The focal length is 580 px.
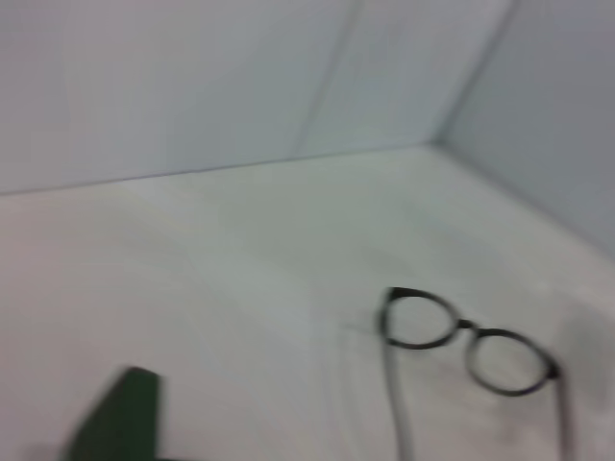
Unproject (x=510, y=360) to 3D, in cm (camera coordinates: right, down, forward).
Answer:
(18.1, 11.0, 51.0)

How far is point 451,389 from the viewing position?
445mm

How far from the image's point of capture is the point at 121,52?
41.1 cm

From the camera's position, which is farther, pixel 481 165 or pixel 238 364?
pixel 481 165

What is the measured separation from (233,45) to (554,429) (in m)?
0.40

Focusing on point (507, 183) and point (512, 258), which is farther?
point (507, 183)

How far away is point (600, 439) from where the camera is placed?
467mm

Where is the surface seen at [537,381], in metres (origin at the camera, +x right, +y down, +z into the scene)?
(0.200, 0.126, 0.499)

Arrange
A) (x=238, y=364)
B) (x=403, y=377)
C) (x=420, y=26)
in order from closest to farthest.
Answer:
(x=238, y=364), (x=403, y=377), (x=420, y=26)

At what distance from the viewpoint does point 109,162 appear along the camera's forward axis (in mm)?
468

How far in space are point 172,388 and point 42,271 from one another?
0.385 ft

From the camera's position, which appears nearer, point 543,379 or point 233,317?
point 233,317

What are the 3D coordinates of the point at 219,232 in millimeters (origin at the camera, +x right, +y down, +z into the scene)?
(-69, 0, 492)

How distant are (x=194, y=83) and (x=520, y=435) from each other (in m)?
0.37

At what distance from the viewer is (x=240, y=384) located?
0.37m

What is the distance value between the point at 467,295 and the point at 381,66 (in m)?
0.29

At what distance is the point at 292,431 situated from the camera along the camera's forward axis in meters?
0.35

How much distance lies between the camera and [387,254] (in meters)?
0.58

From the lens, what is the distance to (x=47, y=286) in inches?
14.59

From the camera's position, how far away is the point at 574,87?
2.712ft

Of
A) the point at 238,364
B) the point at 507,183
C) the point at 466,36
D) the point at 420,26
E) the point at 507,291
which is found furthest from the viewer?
the point at 507,183

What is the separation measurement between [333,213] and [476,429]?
10.17 inches

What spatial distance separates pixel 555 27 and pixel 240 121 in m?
0.53
